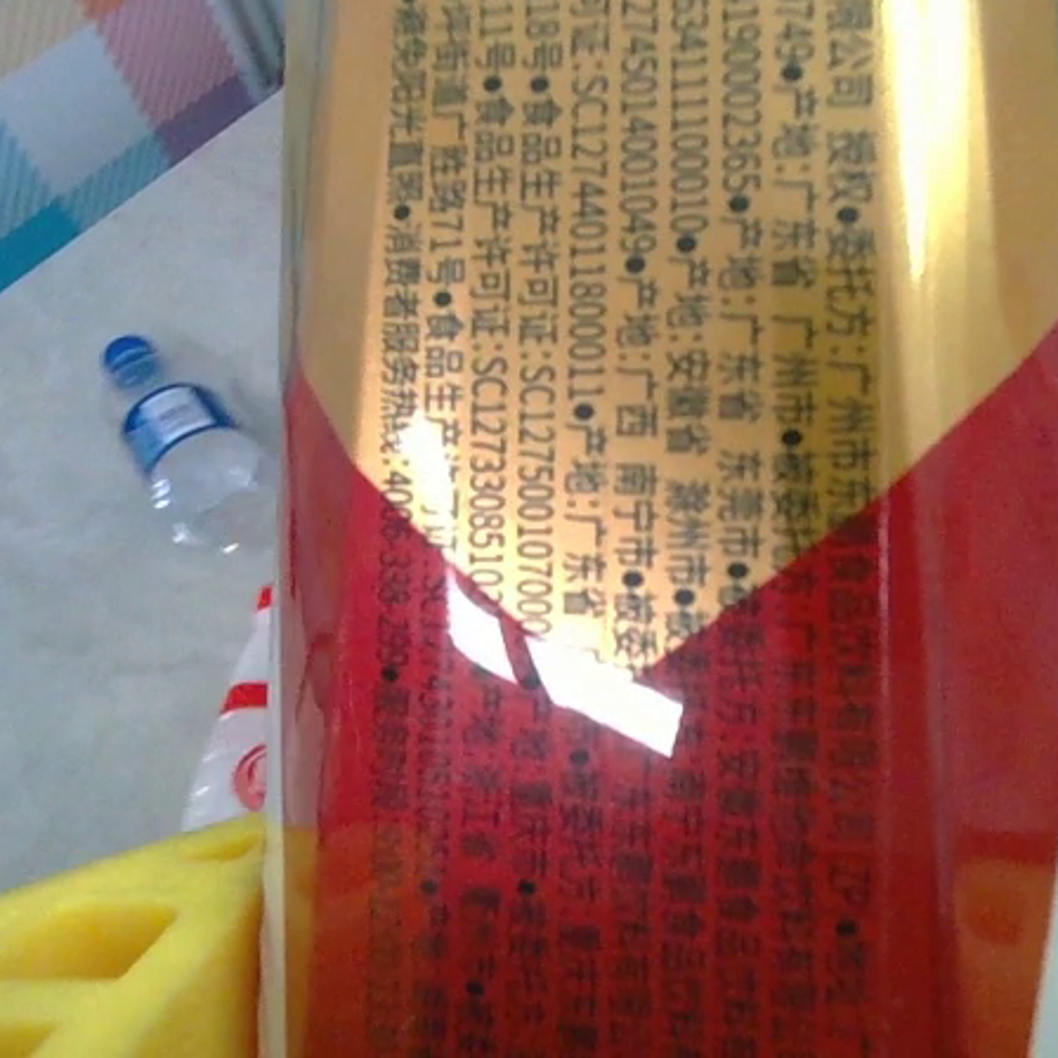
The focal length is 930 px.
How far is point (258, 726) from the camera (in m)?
0.405
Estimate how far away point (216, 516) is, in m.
0.510
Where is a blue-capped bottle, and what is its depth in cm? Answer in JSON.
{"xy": [211, 478], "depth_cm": 48.2}
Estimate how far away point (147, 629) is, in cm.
47.9
